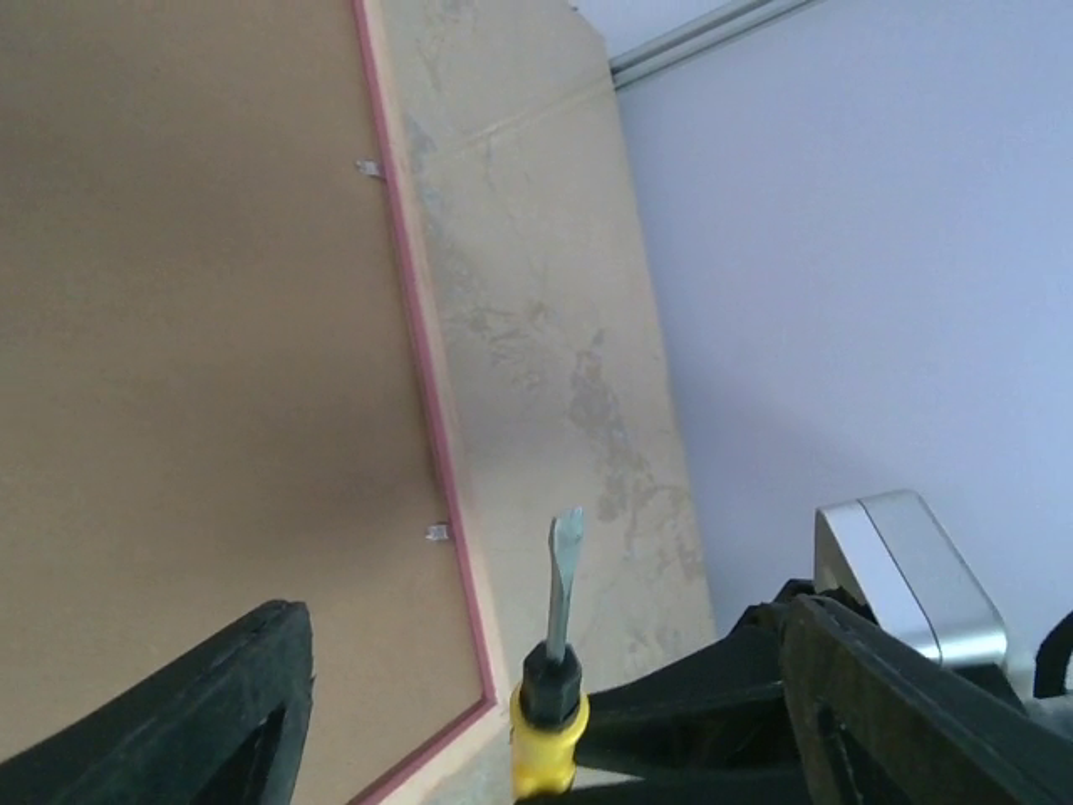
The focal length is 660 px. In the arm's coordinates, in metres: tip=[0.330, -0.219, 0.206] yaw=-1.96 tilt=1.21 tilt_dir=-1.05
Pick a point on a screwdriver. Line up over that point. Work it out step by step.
Screwdriver: at (549, 705)
Spot straight below the gripper: (6, 653)
Error right in the image: about 0.049 m
Error up in the image: about -0.012 m
Image right, in the arm's axes = (cos(yaw), sin(yaw)) = (cos(-1.96), sin(-1.96)) = (-0.379, -0.925)
Image up, in the arm's axes = (-sin(yaw), cos(yaw)) = (0.925, -0.379)
Move = error right * image right + error up * image up = 0.049 * (-0.379, -0.925) + (-0.012) * (0.925, -0.379) = (-0.030, -0.041) m
New position = tip + move = (0.330, -0.219) + (-0.030, -0.041) = (0.300, -0.260) m
Length of the move = sqrt((-0.030)^2 + (-0.041)^2) = 0.051 m
Lined up before moving (within 0.02 m)? 0.051 >= 0.02, so no
